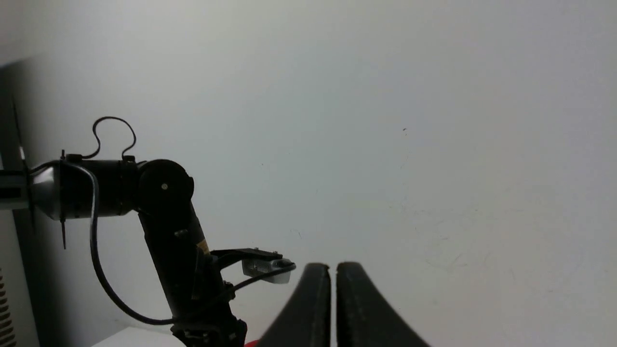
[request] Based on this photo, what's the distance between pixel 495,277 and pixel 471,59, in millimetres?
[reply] About 290 mm.
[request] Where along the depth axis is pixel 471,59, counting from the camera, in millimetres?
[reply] About 559 mm.
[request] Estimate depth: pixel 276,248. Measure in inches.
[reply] About 30.8 in.
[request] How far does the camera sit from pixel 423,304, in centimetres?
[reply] About 65.1 cm.
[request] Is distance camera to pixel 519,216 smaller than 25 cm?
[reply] No.
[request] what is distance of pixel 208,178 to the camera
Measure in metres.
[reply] About 0.831 m.
